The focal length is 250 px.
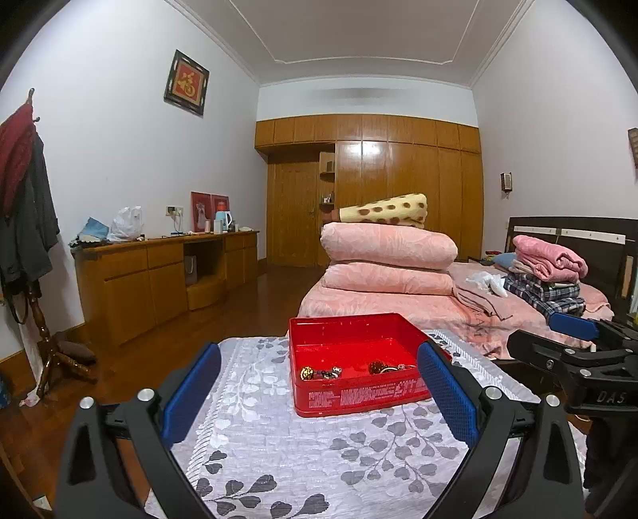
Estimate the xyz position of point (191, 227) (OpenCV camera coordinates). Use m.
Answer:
(-1.359, -0.477, 2.343)

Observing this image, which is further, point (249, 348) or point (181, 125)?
point (181, 125)

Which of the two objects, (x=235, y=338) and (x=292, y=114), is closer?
(x=235, y=338)

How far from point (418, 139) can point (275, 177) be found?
246.4 cm

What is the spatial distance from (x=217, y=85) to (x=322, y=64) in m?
1.65

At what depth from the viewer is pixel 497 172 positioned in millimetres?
2494

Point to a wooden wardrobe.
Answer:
(398, 192)

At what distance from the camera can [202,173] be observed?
240.1cm

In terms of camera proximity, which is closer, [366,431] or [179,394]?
[179,394]

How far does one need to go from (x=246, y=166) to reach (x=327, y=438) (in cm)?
375.4

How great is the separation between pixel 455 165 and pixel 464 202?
0.56 metres

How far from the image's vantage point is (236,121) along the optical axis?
2.86m

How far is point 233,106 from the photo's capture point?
8.846ft

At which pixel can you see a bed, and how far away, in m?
[398, 304], 0.989 m

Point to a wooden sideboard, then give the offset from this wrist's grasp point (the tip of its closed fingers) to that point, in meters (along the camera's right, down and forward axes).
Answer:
(159,276), offset (-1.107, -0.007, 1.314)

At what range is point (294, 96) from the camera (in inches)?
127.55

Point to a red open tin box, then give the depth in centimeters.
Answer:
(361, 393), 30.4 centimeters

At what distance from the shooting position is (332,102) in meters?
3.16

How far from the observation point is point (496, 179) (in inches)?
99.95

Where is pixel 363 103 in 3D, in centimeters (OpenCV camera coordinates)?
(68.2, -259.6, 308.0)

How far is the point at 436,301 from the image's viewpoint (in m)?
1.00

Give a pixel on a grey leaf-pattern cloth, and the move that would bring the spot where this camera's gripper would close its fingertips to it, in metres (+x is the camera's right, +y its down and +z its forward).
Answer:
(303,459), offset (-0.018, 0.183, 0.093)
